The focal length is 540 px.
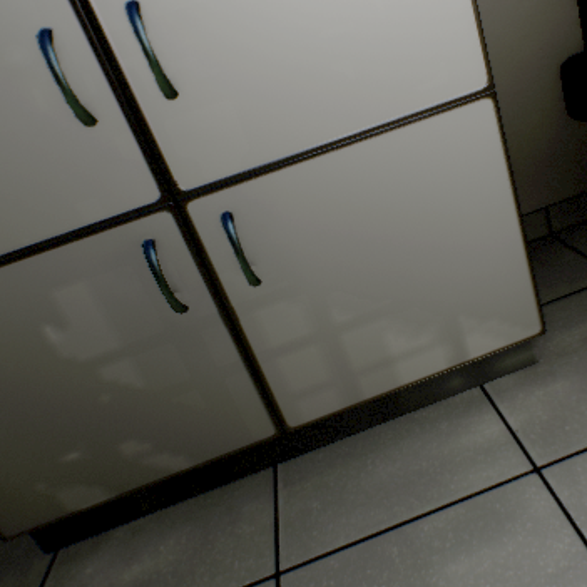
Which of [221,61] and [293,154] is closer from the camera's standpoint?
[221,61]

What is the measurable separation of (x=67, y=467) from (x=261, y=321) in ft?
1.59

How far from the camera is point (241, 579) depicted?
3.36ft

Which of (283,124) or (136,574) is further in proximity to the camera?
(136,574)

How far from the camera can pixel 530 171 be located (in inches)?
64.3

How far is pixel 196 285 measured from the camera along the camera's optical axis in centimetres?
102

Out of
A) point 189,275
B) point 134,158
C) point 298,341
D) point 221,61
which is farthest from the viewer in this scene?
point 298,341

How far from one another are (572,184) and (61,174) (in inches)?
59.2

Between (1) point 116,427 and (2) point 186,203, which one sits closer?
(2) point 186,203

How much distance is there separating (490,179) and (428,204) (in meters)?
0.13

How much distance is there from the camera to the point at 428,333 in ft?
3.57

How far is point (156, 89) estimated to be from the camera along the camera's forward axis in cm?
89

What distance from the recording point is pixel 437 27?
86cm

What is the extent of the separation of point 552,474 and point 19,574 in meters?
1.13

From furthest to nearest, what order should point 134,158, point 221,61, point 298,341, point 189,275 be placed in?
point 298,341 > point 189,275 > point 134,158 > point 221,61

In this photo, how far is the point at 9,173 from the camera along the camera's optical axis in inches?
36.8

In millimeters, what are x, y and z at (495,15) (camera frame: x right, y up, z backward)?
(593, 817, -1445)

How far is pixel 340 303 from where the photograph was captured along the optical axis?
105 centimetres

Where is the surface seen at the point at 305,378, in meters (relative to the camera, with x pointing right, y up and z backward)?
(0.03, -0.17, -1.11)

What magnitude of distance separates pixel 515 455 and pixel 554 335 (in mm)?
394

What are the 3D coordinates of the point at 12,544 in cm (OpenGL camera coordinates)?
(-63, -57, -139)

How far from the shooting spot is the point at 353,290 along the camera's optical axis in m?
1.04

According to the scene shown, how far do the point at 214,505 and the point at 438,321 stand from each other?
62 cm
